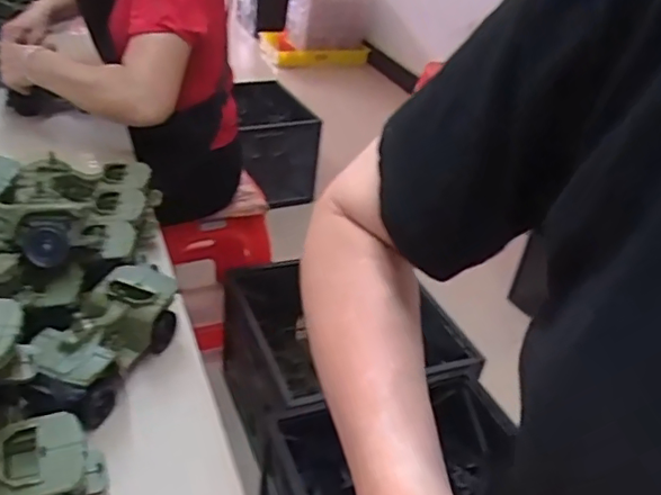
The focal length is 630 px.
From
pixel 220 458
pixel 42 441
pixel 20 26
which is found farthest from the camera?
pixel 20 26

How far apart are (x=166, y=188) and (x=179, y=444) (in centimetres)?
69.0

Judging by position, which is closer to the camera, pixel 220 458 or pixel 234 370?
pixel 220 458

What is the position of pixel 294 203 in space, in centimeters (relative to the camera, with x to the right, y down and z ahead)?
(-13.0, -15.9, 226.2)

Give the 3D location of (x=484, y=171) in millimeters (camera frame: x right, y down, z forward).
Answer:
(65, -32, 271)

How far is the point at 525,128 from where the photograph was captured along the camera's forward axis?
0.243 metres

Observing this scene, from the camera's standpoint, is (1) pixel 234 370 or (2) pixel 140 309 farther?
(1) pixel 234 370

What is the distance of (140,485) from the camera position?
56.3 cm

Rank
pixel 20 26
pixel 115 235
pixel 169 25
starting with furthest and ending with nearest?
pixel 20 26
pixel 169 25
pixel 115 235

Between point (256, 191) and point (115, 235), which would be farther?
point (256, 191)

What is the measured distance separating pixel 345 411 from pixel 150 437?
36.0 centimetres

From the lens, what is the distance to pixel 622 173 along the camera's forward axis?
197mm

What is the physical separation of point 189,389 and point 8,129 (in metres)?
0.729

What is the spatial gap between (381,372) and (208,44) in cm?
86.0

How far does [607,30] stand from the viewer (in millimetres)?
208

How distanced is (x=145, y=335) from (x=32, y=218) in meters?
0.165

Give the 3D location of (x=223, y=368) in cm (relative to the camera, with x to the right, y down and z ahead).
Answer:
(-26.3, 29.7, 154.0)

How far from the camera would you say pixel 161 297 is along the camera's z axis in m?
0.648

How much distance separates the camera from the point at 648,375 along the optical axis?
161 mm

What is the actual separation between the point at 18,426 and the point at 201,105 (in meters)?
0.777

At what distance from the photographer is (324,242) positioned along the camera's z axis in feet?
1.190

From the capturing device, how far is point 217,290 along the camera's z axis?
6.069 ft

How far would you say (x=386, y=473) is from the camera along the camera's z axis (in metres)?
0.261
